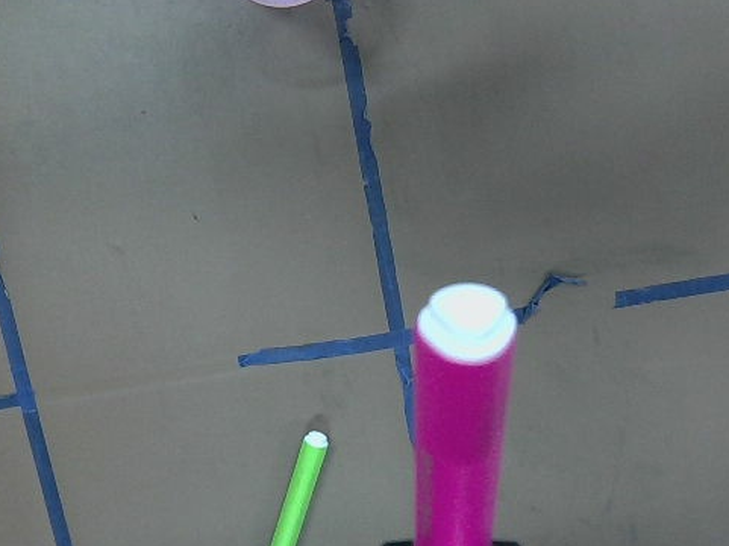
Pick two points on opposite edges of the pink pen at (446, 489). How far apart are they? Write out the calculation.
Real size ≈ 1.4 cm
Edge pixels: (417, 489), (495, 491)
Size in the image = √((495 - 417)² + (491 - 489)²) = 78 px
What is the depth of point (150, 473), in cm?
45.0
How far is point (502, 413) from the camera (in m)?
0.113
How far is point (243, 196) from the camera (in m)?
0.424
